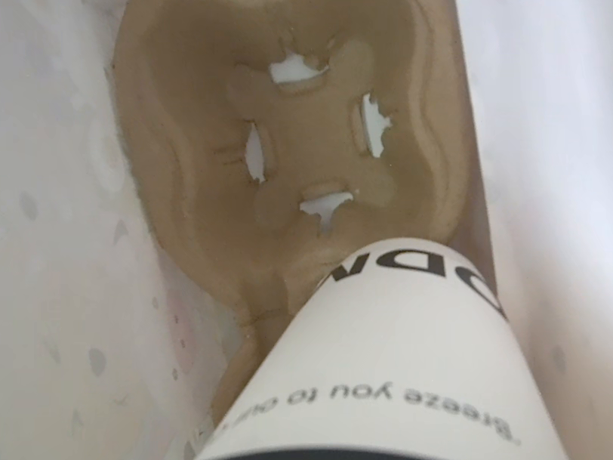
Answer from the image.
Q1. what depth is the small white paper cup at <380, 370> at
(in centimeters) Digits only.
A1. 7.4

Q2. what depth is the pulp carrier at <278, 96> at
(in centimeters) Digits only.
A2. 19.4

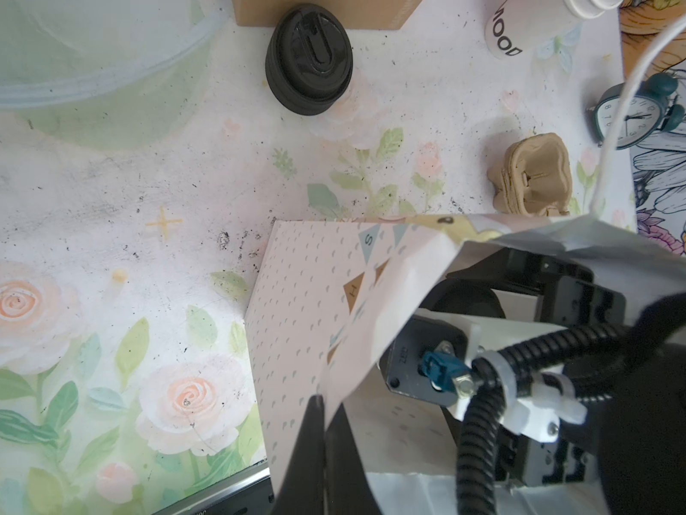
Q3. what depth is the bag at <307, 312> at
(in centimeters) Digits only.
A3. 14.7

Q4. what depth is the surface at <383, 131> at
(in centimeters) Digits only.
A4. 36.6

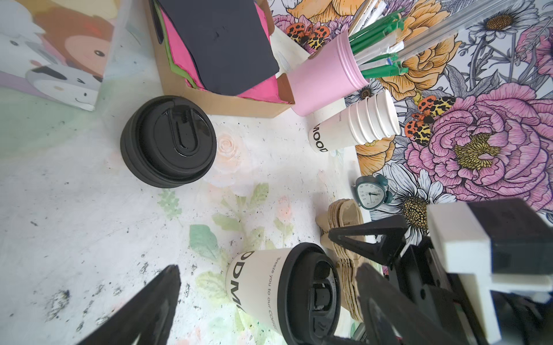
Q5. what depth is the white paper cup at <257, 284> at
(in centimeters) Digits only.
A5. 20.0

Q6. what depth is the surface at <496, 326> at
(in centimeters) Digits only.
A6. 12.8

